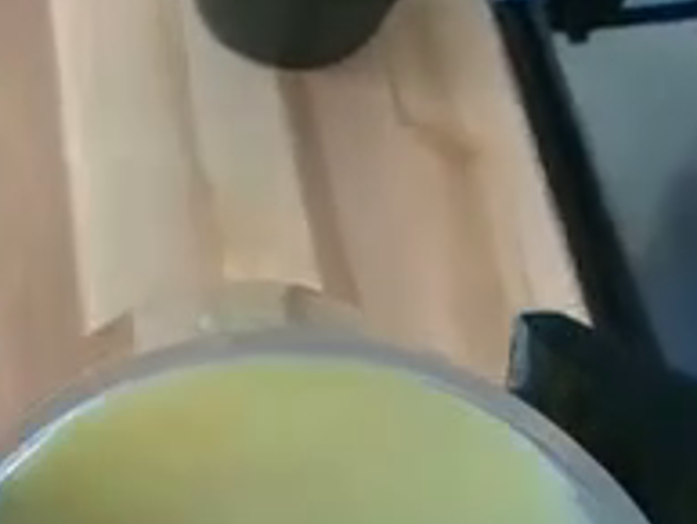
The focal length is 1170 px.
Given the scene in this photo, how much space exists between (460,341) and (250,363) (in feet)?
1.242

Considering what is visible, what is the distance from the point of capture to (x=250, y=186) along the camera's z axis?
0.458 metres

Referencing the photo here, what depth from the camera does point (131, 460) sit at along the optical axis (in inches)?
2.74

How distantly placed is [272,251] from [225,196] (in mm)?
29

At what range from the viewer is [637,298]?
18.36 inches

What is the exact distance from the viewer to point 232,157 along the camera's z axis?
0.462 metres

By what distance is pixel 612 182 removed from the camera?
0.489 metres

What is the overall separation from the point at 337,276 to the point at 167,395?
0.378 metres

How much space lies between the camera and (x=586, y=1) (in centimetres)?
72.1

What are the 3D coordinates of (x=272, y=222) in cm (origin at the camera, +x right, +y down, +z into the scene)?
(-3.0, -1.6, 45.3)

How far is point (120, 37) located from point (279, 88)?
70 mm

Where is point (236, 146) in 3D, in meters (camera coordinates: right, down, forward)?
(-0.045, -0.046, 0.464)

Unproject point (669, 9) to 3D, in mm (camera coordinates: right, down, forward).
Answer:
(190, -154, 742)

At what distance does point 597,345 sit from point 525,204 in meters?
0.373

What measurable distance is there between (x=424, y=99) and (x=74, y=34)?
14.7 cm

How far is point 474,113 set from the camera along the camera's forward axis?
1.603 feet

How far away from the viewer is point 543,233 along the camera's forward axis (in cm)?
47.0

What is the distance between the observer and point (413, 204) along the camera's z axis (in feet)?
1.530
